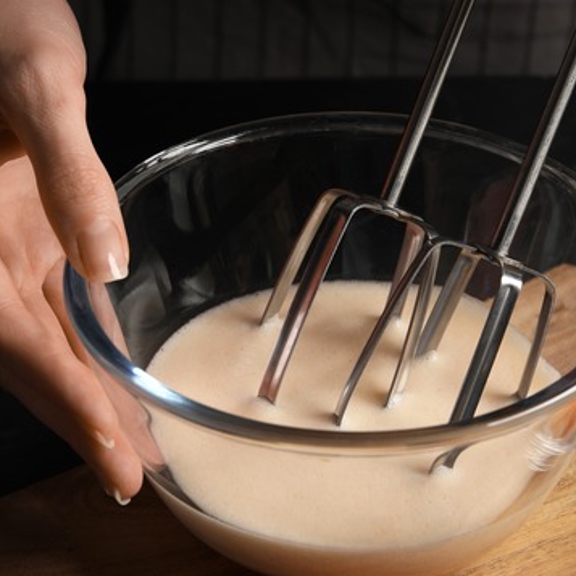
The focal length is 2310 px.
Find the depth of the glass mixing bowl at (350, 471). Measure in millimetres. About 623 millimetres.
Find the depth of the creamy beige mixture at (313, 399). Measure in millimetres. About 662 millimetres.
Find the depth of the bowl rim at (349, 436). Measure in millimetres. About 586 millimetres.
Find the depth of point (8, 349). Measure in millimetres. About 630 millimetres.
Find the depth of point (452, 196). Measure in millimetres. About 729 millimetres.
